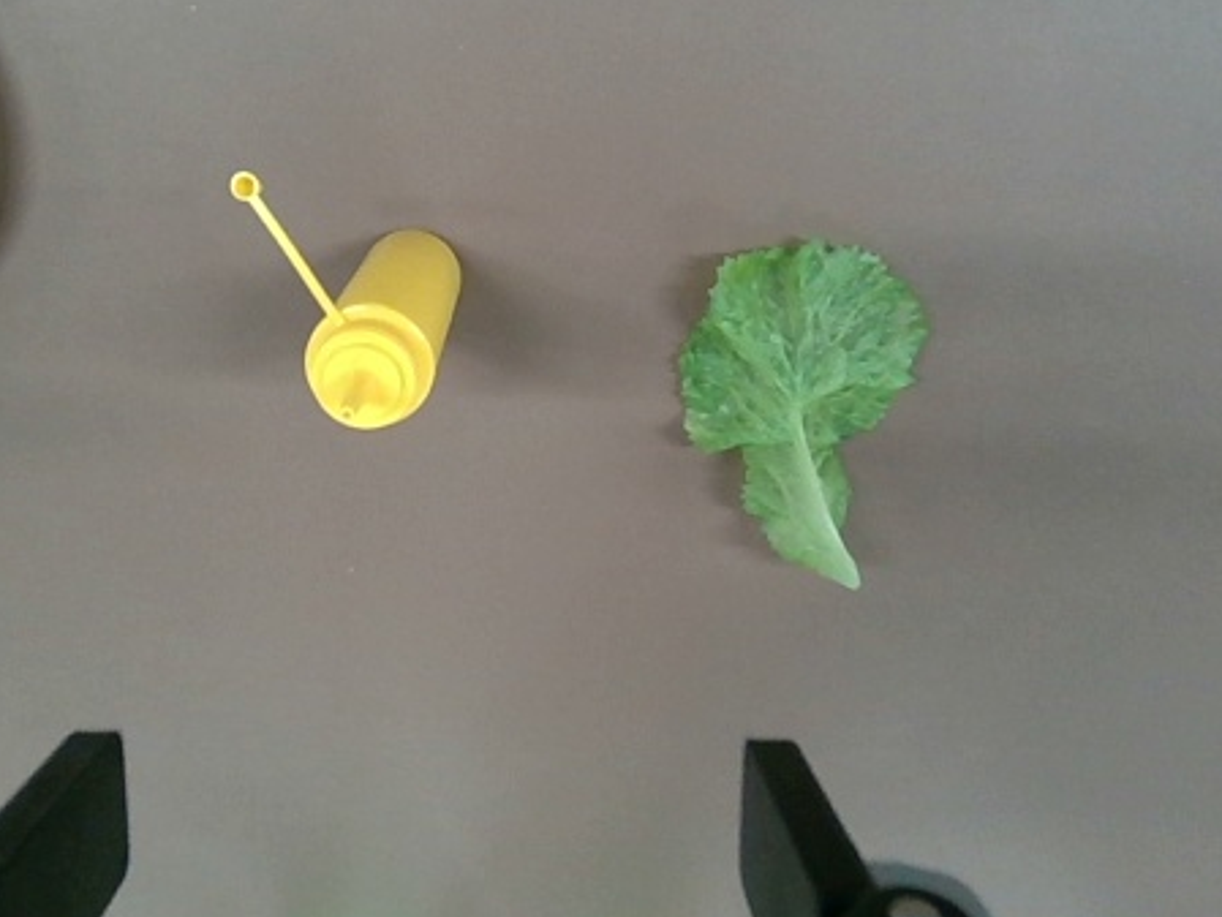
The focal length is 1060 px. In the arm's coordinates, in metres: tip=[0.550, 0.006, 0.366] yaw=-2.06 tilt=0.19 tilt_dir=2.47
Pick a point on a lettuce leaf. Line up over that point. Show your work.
Lettuce leaf: pixel (798, 355)
Going straight down, the gripper lands at: (508, 276)
Gap right in the picture ≈ 0.139 m
Gap up in the picture ≈ -0.035 m
Picture right, in the arm's axes = (cos(yaw), sin(yaw)) = (cos(-2.06), sin(-2.06)) = (-0.470, -0.883)
Picture up, in the arm's axes = (-sin(yaw), cos(yaw)) = (0.883, -0.470)
Move = gap right × picture right + gap up × picture up = 0.139 × (-0.470, -0.883) + (-0.035) × (0.883, -0.470) = (-0.096, -0.106) m
Goal = tip + move = (0.550, 0.006) + (-0.096, -0.106) = (0.454, -0.100) m
Distance to move = √((-0.096)² + (-0.106)²) = 0.143 m
Lined up before the move (within 0.02 m)? 0.143 ≥ 0.02, so no
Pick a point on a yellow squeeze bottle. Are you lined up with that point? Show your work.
Yellow squeeze bottle: pixel (376, 346)
Going straight down, the gripper lands at: (508, 276)
Gap right in the picture ≈ -0.042 m
Gap up in the picture ≈ 0.006 m (as if seen from straight overhead; perspective puts the point's pixel below the landing spot)
Picture right, in the arm's axes = (cos(yaw), sin(yaw)) = (cos(-2.06), sin(-2.06)) = (-0.470, -0.883)
Picture up, in the arm's axes = (-sin(yaw), cos(yaw)) = (0.883, -0.470)
Move = gap right × picture right + gap up × picture up = -0.042 × (-0.470, -0.883) + 0.006 × (0.883, -0.470) = (0.025, 0.034) m
Goal = tip + move = (0.550, 0.006) + (0.025, 0.034) = (0.575, 0.040) m
Distance to move = √(0.025² + 0.034²) = 0.042 m
Lined up (within 0.02 m)? 0.042 ≥ 0.02, so no
